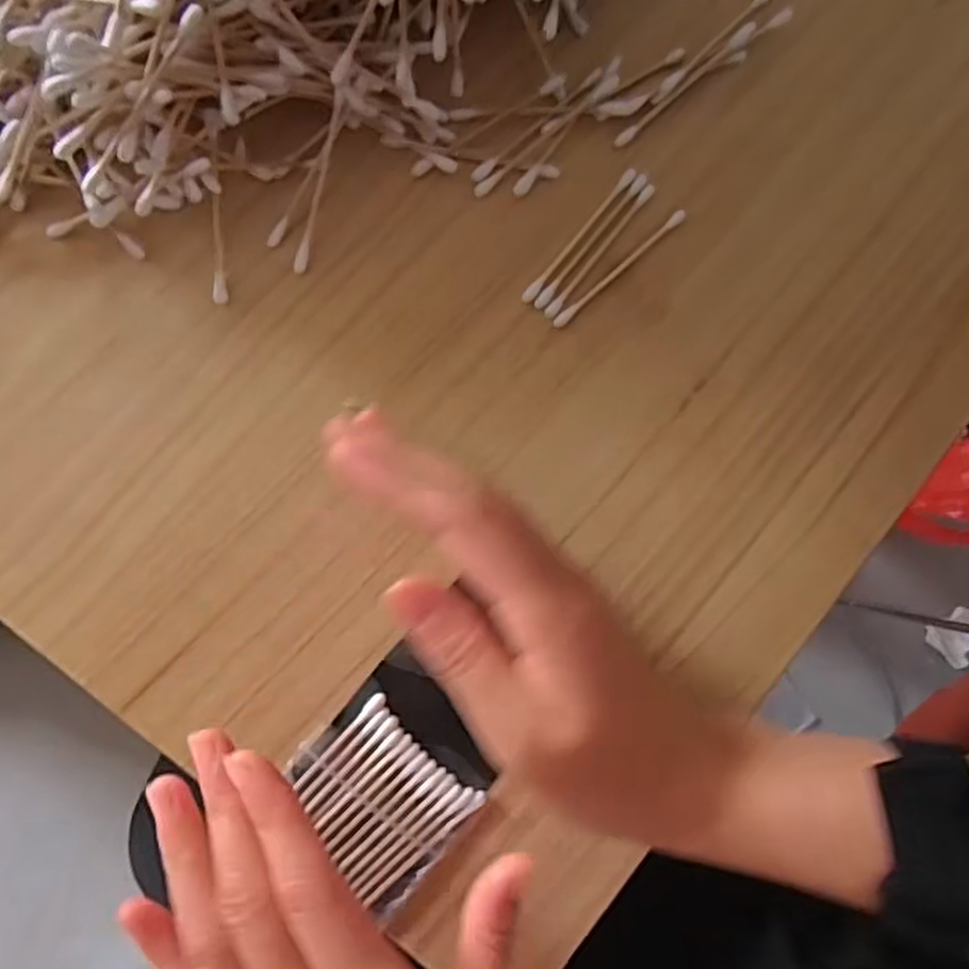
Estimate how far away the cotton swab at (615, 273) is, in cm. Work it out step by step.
Endpoints: (553, 327), (685, 211)
Actual size ≈ 7.0 cm
Size in pixels = sqrt((685 - 553)^2 + (327 - 211)^2) = 176 px
Focal length ≈ 750 px
Depth = focal length * actual size / size in pixels = 750 * 7.0 / 176 = 29.8 cm
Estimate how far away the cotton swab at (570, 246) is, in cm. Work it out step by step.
Endpoints: (634, 168), (523, 303)
Actual size ≈ 7.0 cm
Size in pixels = sqrt((634 - 523)^2 + (303 - 168)^2) = 175 px
Depth = focal length * actual size / size in pixels = 750 * 7.0 / 175 = 30.0 cm
